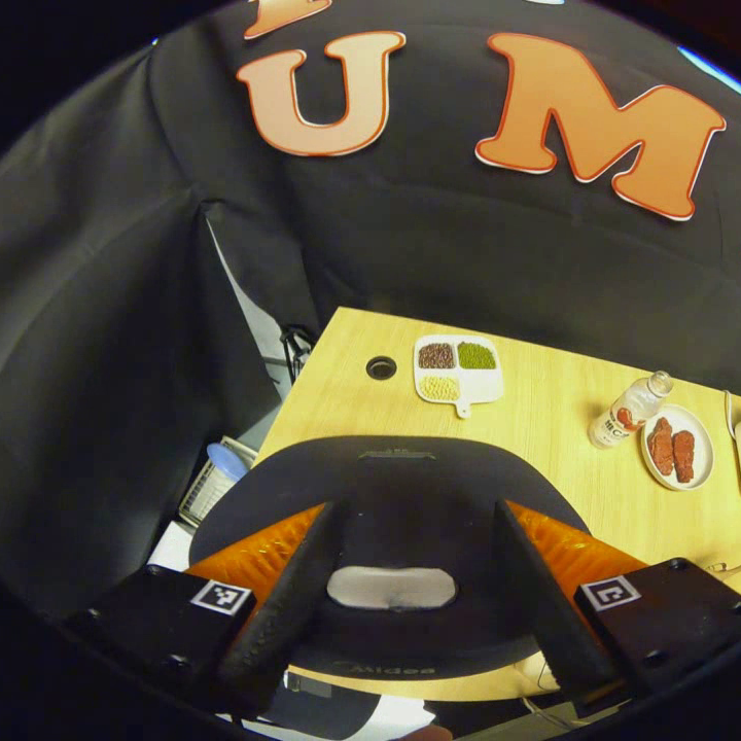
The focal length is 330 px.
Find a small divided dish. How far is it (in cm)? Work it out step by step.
Location: (454, 358)
Edge pixels: (414, 376), (501, 376)
Apparent span = 501 − 414 = 87 px
Physical span ≈ 16.3 cm
Distance from the camera = focal length × physical span ÷ apparent span = 330 × 16.3 ÷ 87 = 61.8 cm
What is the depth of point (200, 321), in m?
0.81
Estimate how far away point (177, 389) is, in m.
0.77
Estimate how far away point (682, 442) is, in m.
0.47
